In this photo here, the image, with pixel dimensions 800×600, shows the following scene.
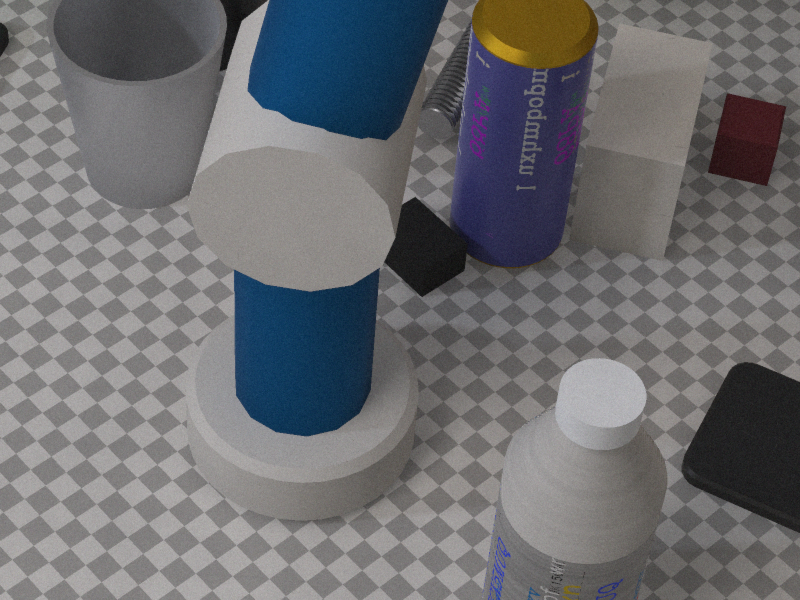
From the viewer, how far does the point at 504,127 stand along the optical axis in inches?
34.50

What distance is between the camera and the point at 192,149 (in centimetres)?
93.9

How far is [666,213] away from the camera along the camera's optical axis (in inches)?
36.73

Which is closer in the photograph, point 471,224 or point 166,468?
point 166,468

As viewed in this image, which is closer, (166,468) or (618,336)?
(166,468)

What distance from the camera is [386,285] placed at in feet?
3.077

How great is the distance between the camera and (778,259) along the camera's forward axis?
0.961 meters

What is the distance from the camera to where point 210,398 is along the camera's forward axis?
0.847 meters

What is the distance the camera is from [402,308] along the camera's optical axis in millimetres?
930

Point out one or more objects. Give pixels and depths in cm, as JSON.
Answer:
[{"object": "block", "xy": [425, 249], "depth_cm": 92.8}]

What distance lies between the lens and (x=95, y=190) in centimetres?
96.5

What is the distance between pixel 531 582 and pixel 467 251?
0.743 ft

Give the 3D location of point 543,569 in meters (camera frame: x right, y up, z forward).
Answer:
(0.052, -0.097, 0.748)

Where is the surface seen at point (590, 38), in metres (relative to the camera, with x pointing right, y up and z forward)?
(0.079, 0.108, 0.857)

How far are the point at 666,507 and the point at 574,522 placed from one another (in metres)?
0.152

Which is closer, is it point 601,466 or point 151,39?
point 601,466

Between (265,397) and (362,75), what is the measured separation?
0.614ft

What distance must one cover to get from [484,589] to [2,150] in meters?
0.335
